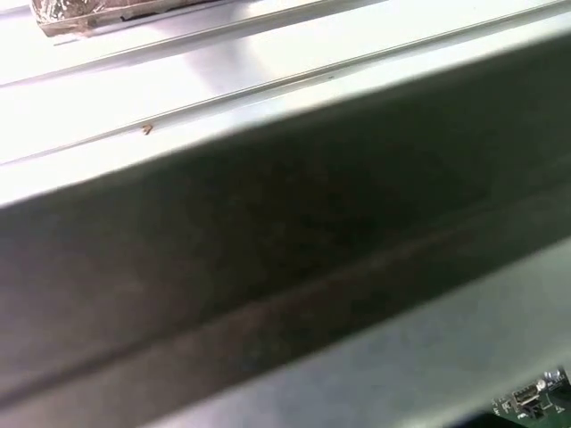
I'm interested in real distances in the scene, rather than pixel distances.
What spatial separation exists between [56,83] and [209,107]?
0.081 meters

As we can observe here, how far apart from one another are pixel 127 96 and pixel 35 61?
0.160 ft

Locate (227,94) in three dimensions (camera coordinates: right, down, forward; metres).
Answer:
(-0.033, -0.072, 0.203)

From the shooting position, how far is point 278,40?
0.689 ft

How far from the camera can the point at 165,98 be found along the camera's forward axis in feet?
0.647

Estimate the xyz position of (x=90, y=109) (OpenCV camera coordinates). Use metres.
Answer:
(-0.105, -0.060, 0.190)

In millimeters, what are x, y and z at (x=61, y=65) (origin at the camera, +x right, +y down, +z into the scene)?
(-120, -83, 188)

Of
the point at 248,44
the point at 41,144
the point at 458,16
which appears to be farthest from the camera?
the point at 458,16

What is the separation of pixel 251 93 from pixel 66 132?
102mm

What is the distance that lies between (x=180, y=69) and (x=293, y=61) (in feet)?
0.217

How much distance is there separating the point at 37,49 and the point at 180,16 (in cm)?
7.8

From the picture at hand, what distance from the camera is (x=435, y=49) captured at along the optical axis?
0.227 metres

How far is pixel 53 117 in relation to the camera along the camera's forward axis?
7.33 inches

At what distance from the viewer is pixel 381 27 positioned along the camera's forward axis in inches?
8.66

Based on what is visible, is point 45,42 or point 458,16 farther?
point 458,16

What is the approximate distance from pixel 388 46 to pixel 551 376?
0.209 metres

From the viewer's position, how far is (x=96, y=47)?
0.192 m

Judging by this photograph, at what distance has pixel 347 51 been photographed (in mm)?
216

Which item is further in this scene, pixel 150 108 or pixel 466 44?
pixel 466 44

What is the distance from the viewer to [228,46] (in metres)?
0.205

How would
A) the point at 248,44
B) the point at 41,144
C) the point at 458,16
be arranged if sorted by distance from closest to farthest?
the point at 41,144 → the point at 248,44 → the point at 458,16

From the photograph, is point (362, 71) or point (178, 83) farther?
point (362, 71)

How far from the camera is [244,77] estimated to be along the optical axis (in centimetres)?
20.6
